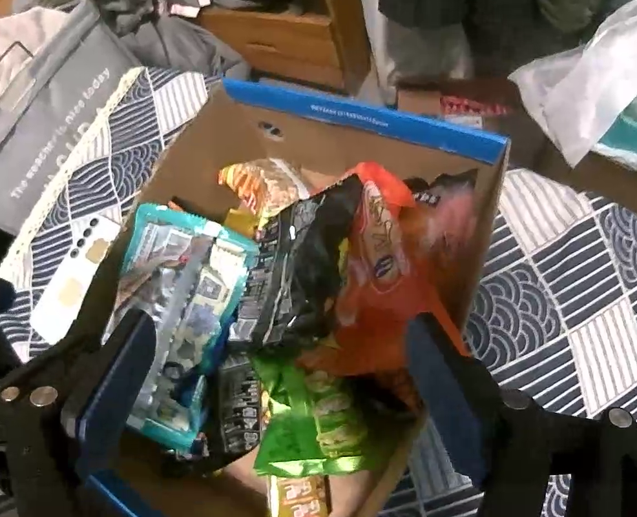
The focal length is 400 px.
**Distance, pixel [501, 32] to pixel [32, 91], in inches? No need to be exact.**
24

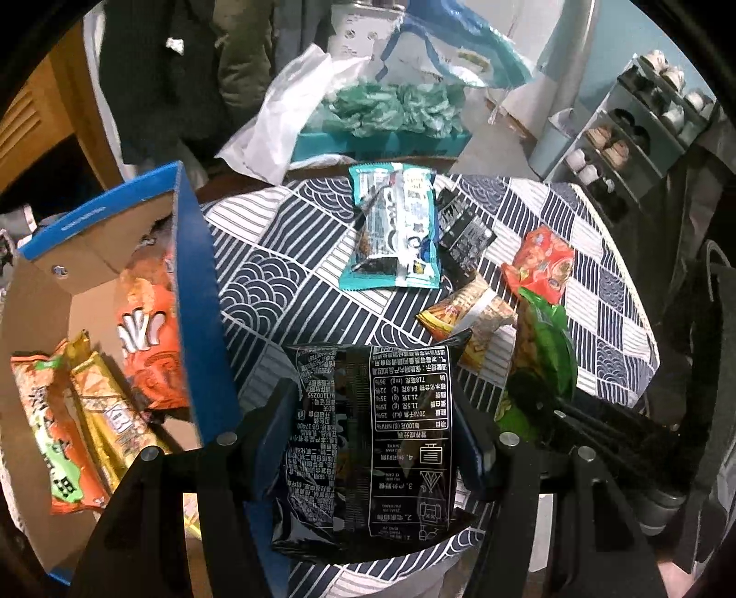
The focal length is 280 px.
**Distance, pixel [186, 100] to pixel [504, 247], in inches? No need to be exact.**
21

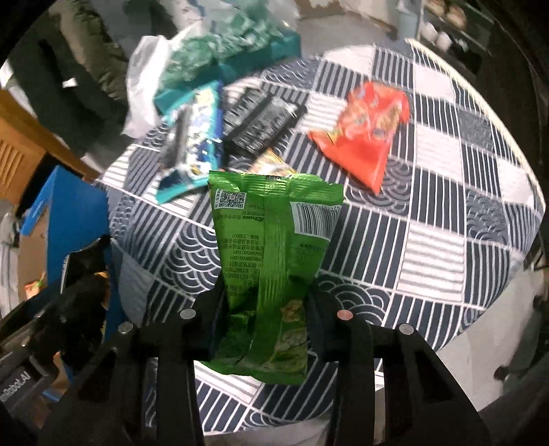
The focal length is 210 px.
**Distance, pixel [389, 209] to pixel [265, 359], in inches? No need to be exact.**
7

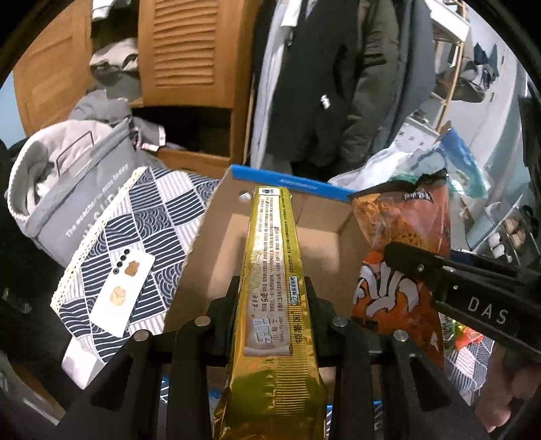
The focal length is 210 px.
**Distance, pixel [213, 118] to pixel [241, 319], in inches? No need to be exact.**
33

